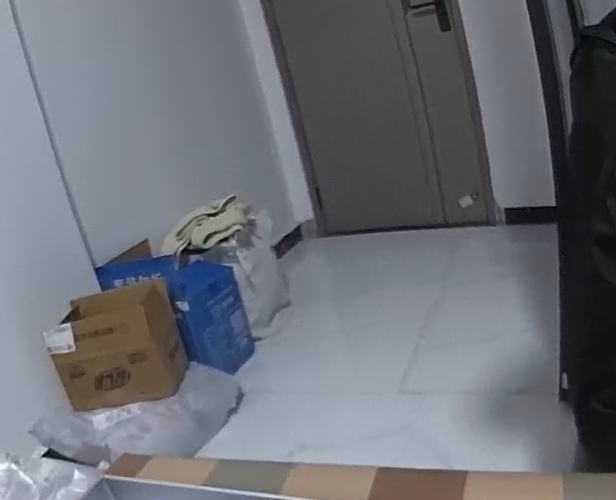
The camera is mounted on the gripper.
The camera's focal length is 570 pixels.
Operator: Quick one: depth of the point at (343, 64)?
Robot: Measured from the camera, the point at (343, 64) is 97.0 inches away.
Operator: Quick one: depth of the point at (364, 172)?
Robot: Measured from the camera, the point at (364, 172) is 102.4 inches away.
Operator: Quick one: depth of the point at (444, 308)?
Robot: Measured from the camera, the point at (444, 308) is 65.9 inches away.
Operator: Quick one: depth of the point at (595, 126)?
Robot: Measured from the camera, the point at (595, 126) is 17.2 inches away.
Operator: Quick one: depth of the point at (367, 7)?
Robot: Measured from the camera, the point at (367, 7) is 92.0 inches away.
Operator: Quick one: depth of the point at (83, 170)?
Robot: Measured from the camera, the point at (83, 170) is 57.0 inches away.
